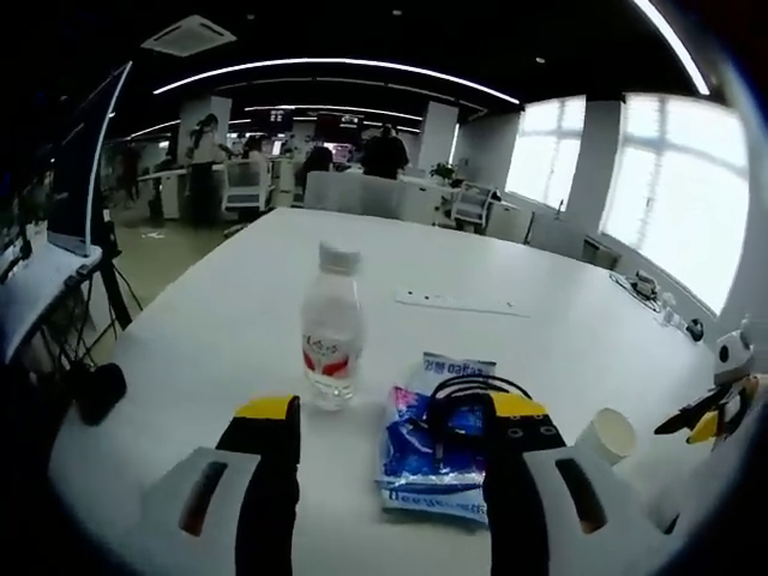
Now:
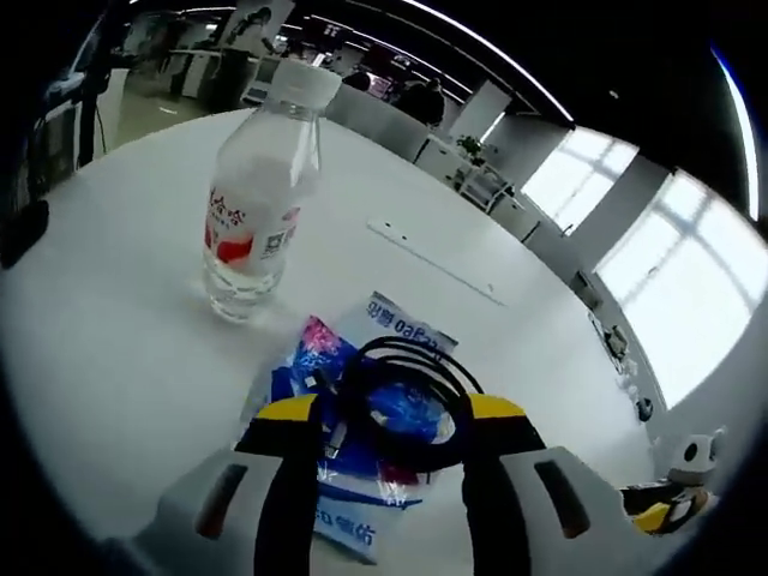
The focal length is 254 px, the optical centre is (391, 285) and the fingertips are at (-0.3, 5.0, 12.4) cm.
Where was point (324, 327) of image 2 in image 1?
[402, 389]
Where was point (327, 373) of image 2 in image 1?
[416, 417]
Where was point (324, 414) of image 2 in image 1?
[425, 442]
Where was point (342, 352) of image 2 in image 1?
[420, 401]
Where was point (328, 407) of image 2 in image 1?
[426, 437]
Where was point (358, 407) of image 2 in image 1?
[444, 430]
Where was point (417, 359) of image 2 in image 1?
[471, 386]
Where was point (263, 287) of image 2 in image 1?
[355, 381]
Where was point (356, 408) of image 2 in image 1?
[443, 431]
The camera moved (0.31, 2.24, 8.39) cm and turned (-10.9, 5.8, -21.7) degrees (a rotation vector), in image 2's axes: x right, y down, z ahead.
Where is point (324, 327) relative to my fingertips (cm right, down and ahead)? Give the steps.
Match in image 1: (402, 389)
Lens distortion: small
With the camera's turn undone = (402, 389) rotated by (10.9, -5.8, 21.7) degrees = (348, 330)
Disparity in x = 348 - 324 = 24 px
Pixels from centre = 348 - 391 = -43 px
Depth = (focal length * move right - pixels from centre * move ahead) / disparity = (254 * 0.31 - (-43) * 8.39) / 24 = (78.74 - (-360.77)) / 24 = 439.51 / 24 = 18.3 cm
Right of the camera ~ -5.0 cm
Down from the camera ~ 3.1 cm
From the fingertips = (right, down, depth) - fingertips = (-5.0, 3.1, 18.3) - (-0.3, 5.0, 12.4) = (-4.7, -1.9, 5.9) cm
Between the fingers? no
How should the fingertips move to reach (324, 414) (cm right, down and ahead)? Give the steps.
Match in image 1: (425, 442)
Lens distortion: too large to triangulate
Depth ~ 13.4 cm
Right of the camera ~ -4.0 cm
Down from the camera ~ 7.7 cm
From the fingertips = (right, down, depth) - fingertips = (-4.0, 7.7, 13.4) - (-0.3, 5.0, 12.4) = (-3.7, 2.7, 1.0) cm
Between the fingers? no
